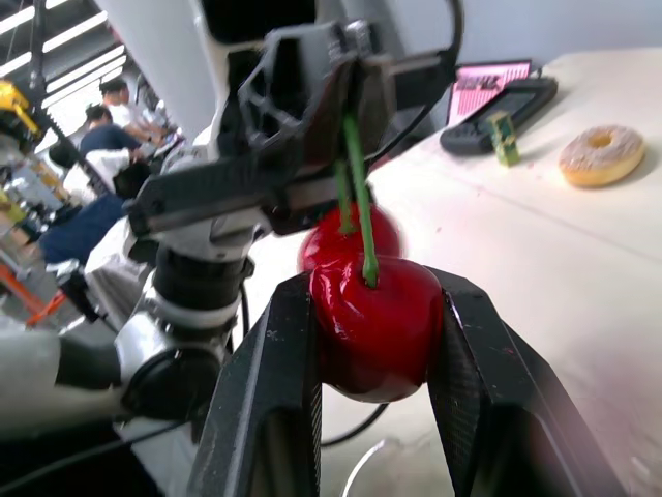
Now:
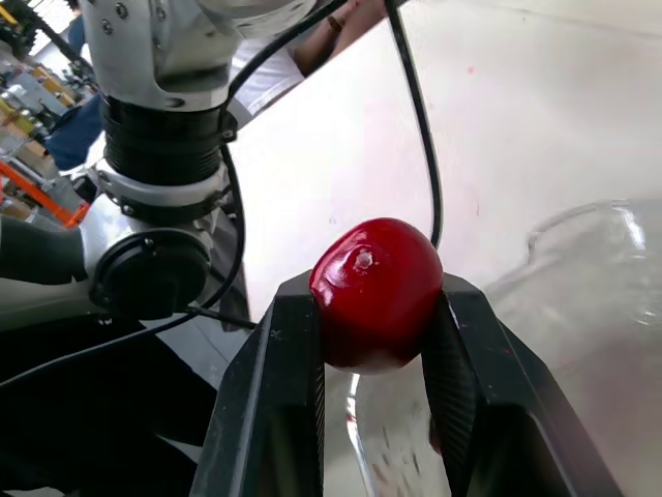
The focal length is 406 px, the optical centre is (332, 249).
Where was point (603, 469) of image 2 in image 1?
on the gripper
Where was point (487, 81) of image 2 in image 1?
[452, 240]
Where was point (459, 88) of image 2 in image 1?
[430, 243]
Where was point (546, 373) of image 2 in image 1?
on the gripper
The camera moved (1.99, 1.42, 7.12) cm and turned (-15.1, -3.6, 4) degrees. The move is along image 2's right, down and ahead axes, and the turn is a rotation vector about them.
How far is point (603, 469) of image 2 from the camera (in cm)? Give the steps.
Match in image 1: it moves with the camera, so can't triangulate
Depth ≈ 5.1 cm
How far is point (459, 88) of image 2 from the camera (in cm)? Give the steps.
Match in image 1: (430, 243)
Lens distortion: small
Without the rotation = (430, 243) rotated by (15.1, 3.6, -4) degrees = (458, 124)
Disparity in y = 124 − 88 = 36 px
Pixels from centre = 124 − 249 = -125 px
Depth = (focal length × move down − pixels from centre × move ahead) / disparity = (406 × 1.42 − (-125) × 7.12) / 36 = (576.52 − (-890)) / 36 = 1466.52 / 36 = 40.7 cm
